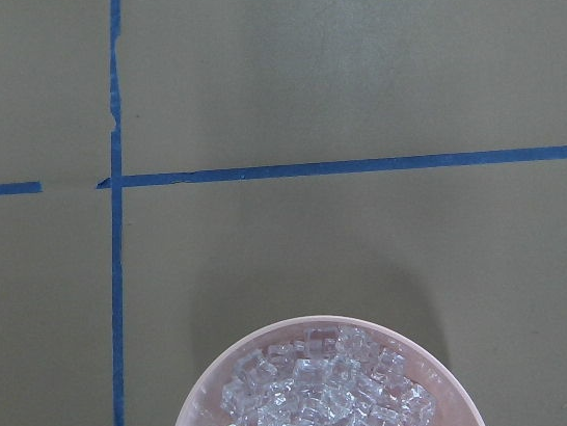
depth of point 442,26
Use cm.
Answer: 39.9 cm
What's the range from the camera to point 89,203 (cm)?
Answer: 43.4 cm
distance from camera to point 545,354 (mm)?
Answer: 366 mm
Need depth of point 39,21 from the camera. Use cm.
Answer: 45.7 cm
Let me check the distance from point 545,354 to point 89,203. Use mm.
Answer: 401 mm
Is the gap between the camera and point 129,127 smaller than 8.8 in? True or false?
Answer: false
